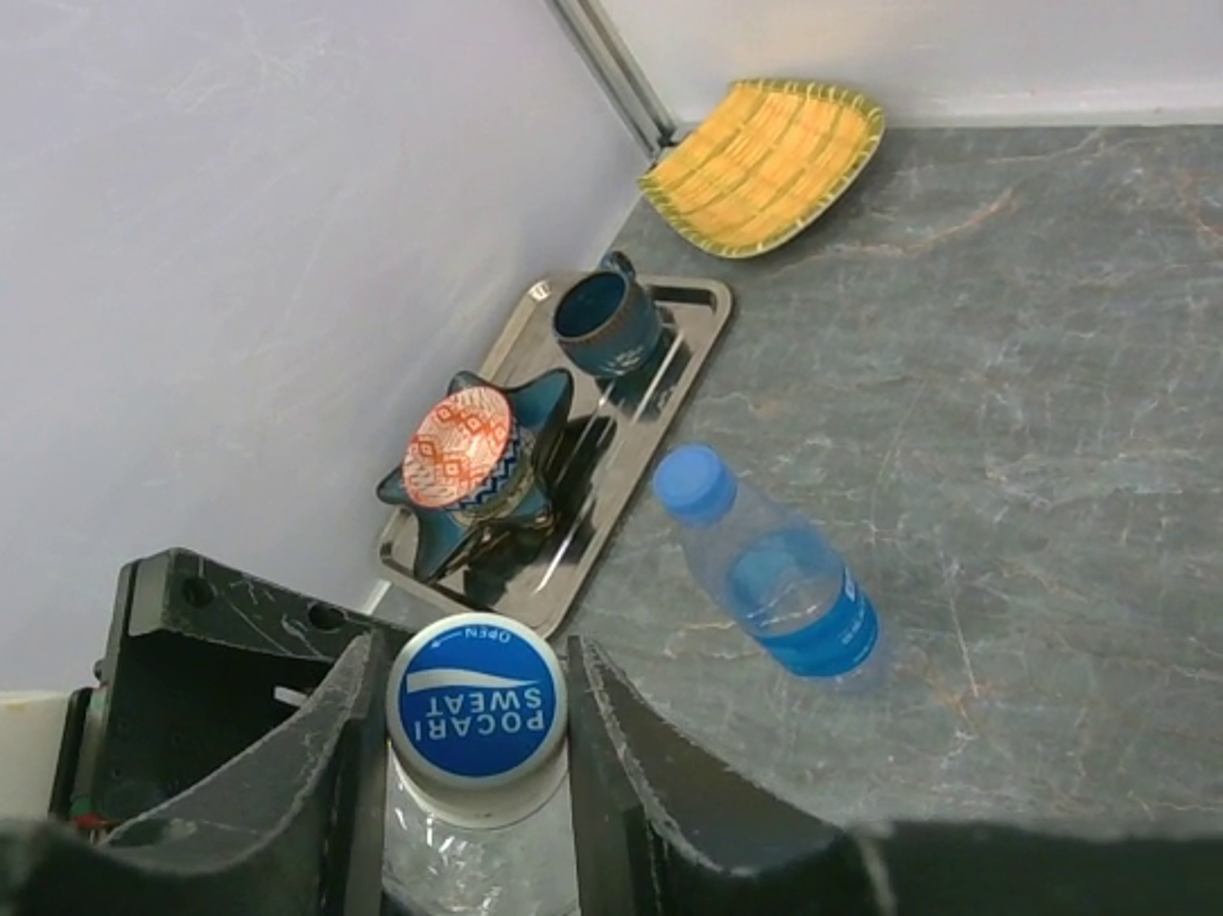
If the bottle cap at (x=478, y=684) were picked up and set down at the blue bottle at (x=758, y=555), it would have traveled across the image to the right.
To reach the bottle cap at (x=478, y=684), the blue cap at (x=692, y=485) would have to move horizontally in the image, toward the left.
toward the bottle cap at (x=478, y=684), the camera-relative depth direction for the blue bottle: closer
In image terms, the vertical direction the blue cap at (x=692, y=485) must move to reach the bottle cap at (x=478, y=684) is down.
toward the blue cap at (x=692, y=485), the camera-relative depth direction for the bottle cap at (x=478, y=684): farther
